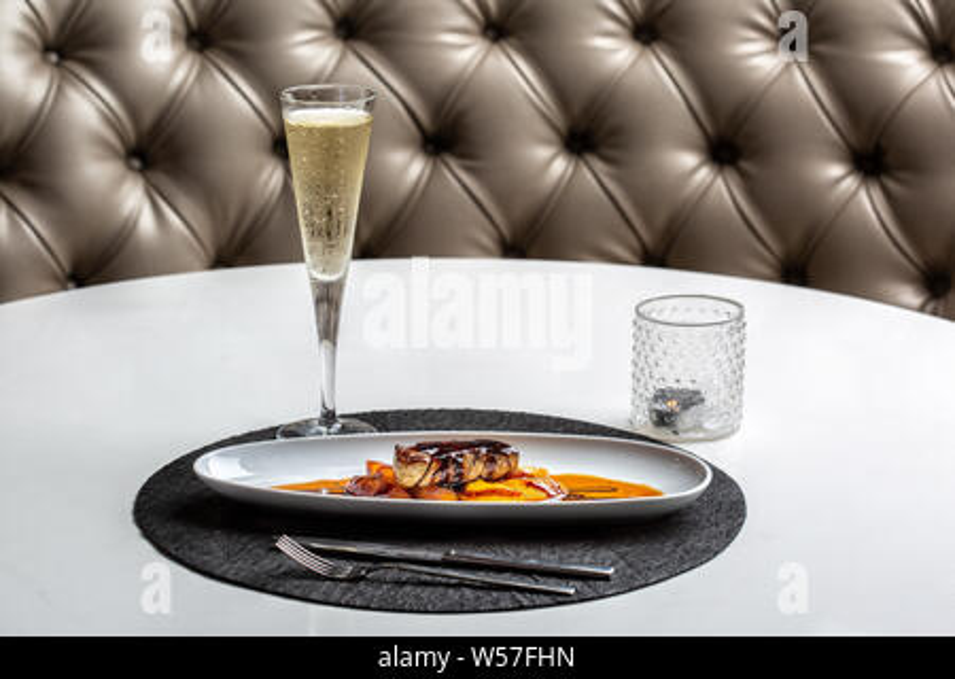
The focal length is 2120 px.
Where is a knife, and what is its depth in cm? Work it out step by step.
Position in the image: (455, 556)
Edge pixels: (298, 540), (612, 573)
Apparent size = sqrt((612 - 298)^2 + (573 - 540)^2) = 316 px
Real size: about 18.9 cm
Distance = focal length * real size / apparent size = 2120 * 18.9 / 316 = 126.8 cm
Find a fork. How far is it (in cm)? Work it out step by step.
Position in the image: (395, 565)
Edge pixels: (276, 546), (574, 590)
Apparent size = sqrt((574 - 276)^2 + (590 - 546)^2) = 301 px
Real size: about 17.9 cm
Distance = focal length * real size / apparent size = 2120 * 17.9 / 301 = 126.1 cm
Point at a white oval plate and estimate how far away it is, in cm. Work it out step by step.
Position in the image: (533, 453)
Edge pixels: (194, 465), (712, 474)
Apparent size = sqrt((712 - 194)^2 + (474 - 465)^2) = 518 px
Real size: about 34.4 cm
Distance = focal length * real size / apparent size = 2120 * 34.4 / 518 = 140.8 cm
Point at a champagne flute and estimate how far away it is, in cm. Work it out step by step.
Position in the image: (325, 217)
Edge pixels: (325, 433), (330, 85)
Apparent size = sqrt((330 - 325)^2 + (433 - 85)^2) = 348 px
Real size: about 24.0 cm
Distance = focal length * real size / apparent size = 2120 * 24.0 / 348 = 146.2 cm
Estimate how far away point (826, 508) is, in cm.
137.5
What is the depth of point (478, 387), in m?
1.615
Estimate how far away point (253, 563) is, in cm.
127.8
